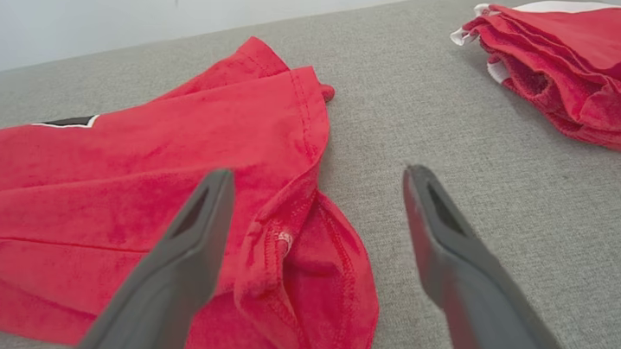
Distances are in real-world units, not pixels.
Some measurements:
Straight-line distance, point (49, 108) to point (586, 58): 39.0 centimetres.
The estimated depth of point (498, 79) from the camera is 28.8 centimetres.
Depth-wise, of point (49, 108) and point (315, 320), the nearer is point (315, 320).
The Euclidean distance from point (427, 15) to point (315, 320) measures 33.2 centimetres.
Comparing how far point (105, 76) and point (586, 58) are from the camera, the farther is point (105, 76).
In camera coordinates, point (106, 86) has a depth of 37.5 centimetres.
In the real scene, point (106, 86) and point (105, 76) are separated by 2.8 centimetres, point to point.
